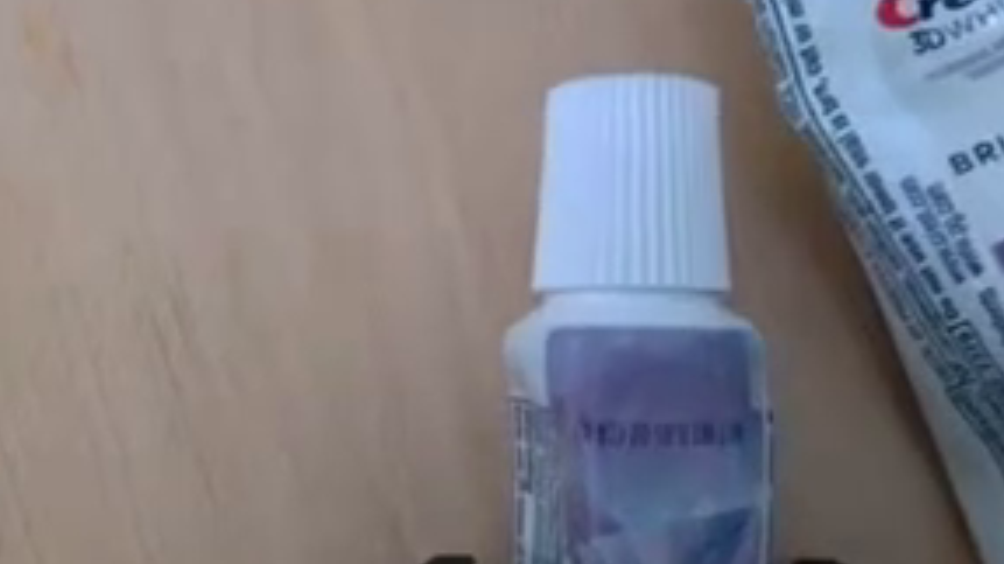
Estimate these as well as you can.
A lid slides in horizontally and hides the small white-capped toothpaste tube seen at (960, 92) only after hiding the white cap seen at (634, 236). From which side of the image does it enter: right or left?
=> left
If a vertical line is drawn on the image halfway between the small white-capped toothpaste tube seen at (960, 92) and the white cap seen at (634, 236), is the small white-capped toothpaste tube seen at (960, 92) to its left or right?
=> right
Treating the image as a 2D array with row 0 at the bottom, is the white cap seen at (634, 236) in a lower-numbered row than the small white-capped toothpaste tube seen at (960, 92)?
=> yes
